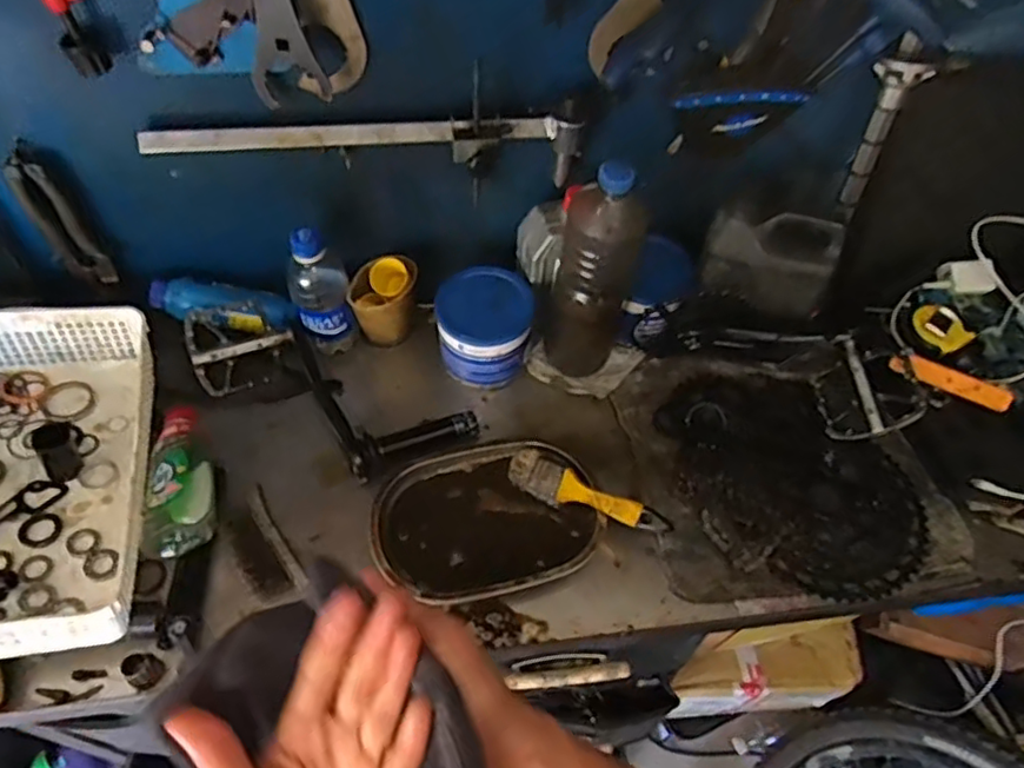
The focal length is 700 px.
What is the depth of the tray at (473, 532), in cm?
68.2
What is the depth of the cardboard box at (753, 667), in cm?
101.8
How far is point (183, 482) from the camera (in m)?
0.664
